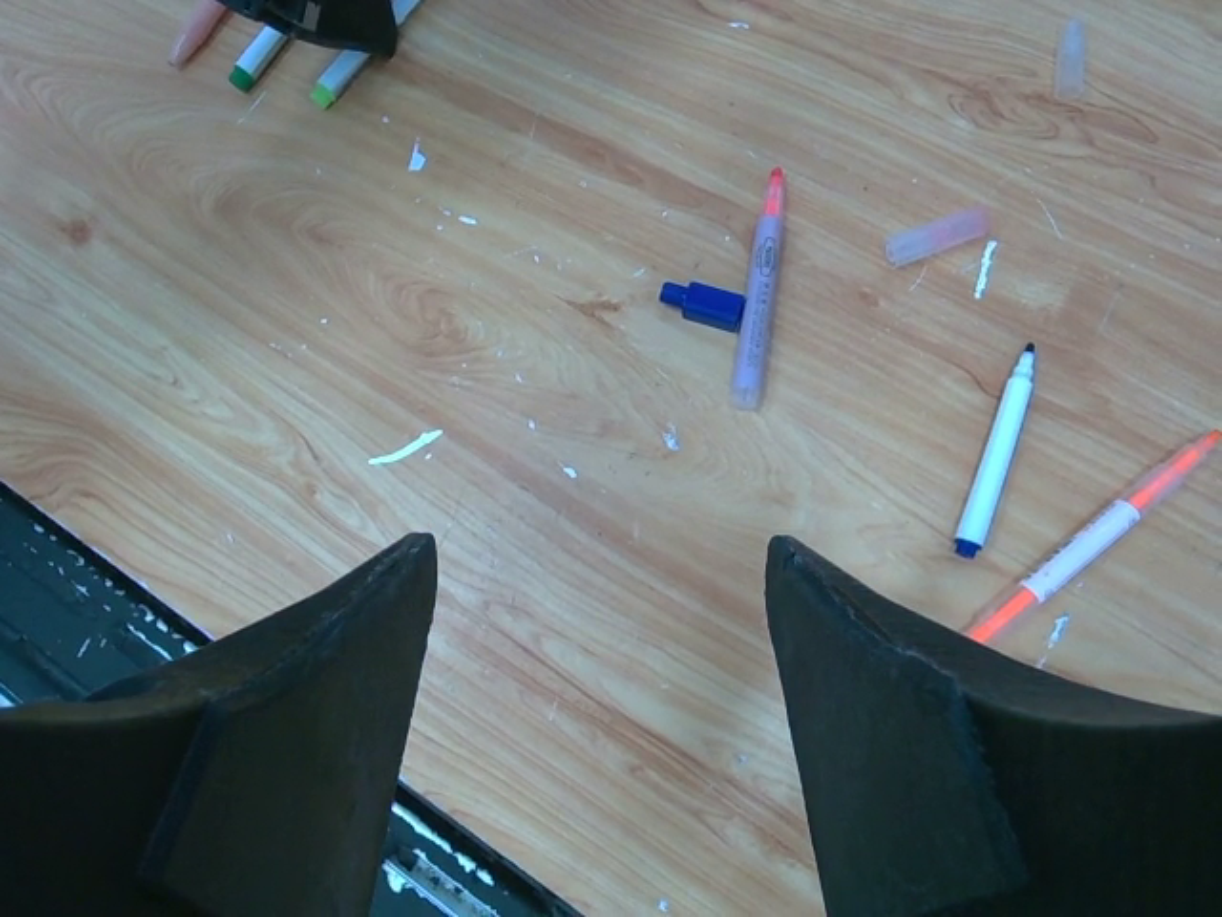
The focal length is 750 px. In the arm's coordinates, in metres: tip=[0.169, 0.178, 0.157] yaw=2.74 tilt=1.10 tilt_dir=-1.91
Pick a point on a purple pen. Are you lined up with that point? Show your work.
Purple pen: at (757, 291)
Where the gripper would land, going straight down: (632, 588)
Error right in the picture ~ 0.053 m
Error up in the picture ~ 0.117 m
Picture right, in the arm's axes = (cos(yaw), sin(yaw)) = (cos(2.74), sin(2.74)) = (-0.920, 0.391)
Picture up, in the arm's axes = (-sin(yaw), cos(yaw)) = (-0.391, -0.920)
Move = error right * picture right + error up * picture up = 0.053 * (-0.920, 0.391) + 0.117 * (-0.391, -0.920) = (-0.095, -0.087) m
Goal = tip + move = (0.169, 0.178) + (-0.095, -0.087) = (0.074, 0.091) m
Distance to move = sqrt((-0.095)**2 + (-0.087)**2) = 0.129 m
Lined up (within 0.02 m)? 0.129 >= 0.02, so no
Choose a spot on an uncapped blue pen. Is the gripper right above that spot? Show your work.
Uncapped blue pen: at (995, 455)
Where the gripper would land, going straight down: (632, 588)
Error right in the picture ~ 0.138 m
Error up in the picture ~ 0.047 m
Picture right, in the arm's axes = (cos(yaw), sin(yaw)) = (cos(2.74), sin(2.74)) = (-0.920, 0.391)
Picture up, in the arm's axes = (-sin(yaw), cos(yaw)) = (-0.391, -0.920)
Move = error right * picture right + error up * picture up = 0.138 * (-0.920, 0.391) + 0.047 * (-0.391, -0.920) = (-0.145, 0.011) m
Goal = tip + move = (0.169, 0.178) + (-0.145, 0.011) = (0.024, 0.189) m
Distance to move = sqrt((-0.145)**2 + 0.011**2) = 0.145 m
Lined up (within 0.02 m)? 0.145 >= 0.02, so no
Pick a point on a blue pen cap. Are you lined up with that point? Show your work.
Blue pen cap: at (703, 302)
Where the gripper would land, going straight down: (632, 588)
Error right in the picture ~ 0.031 m
Error up in the picture ~ 0.112 m
Picture right, in the arm's axes = (cos(yaw), sin(yaw)) = (cos(2.74), sin(2.74)) = (-0.920, 0.391)
Picture up, in the arm's axes = (-sin(yaw), cos(yaw)) = (-0.391, -0.920)
Move = error right * picture right + error up * picture up = 0.031 * (-0.920, 0.391) + 0.112 * (-0.391, -0.920) = (-0.072, -0.091) m
Goal = tip + move = (0.169, 0.178) + (-0.072, -0.091) = (0.097, 0.087) m
Distance to move = sqrt((-0.072)**2 + (-0.091)**2) = 0.116 m
Lined up (within 0.02 m)? 0.116 >= 0.02, so no
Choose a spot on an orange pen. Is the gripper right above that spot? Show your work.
Orange pen: at (1093, 539)
Where the gripper would land, going straight down: (632, 588)
Error right in the picture ~ 0.168 m
Error up in the picture ~ 0.015 m
Picture right, in the arm's axes = (cos(yaw), sin(yaw)) = (cos(2.74), sin(2.74)) = (-0.920, 0.391)
Picture up, in the arm's axes = (-sin(yaw), cos(yaw)) = (-0.391, -0.920)
Move = error right * picture right + error up * picture up = 0.168 * (-0.920, 0.391) + 0.015 * (-0.391, -0.920) = (-0.160, 0.052) m
Goal = tip + move = (0.169, 0.178) + (-0.160, 0.052) = (0.009, 0.230) m
Distance to move = sqrt((-0.160)**2 + 0.052**2) = 0.168 m
Lined up (within 0.02 m)? 0.168 >= 0.02, so no
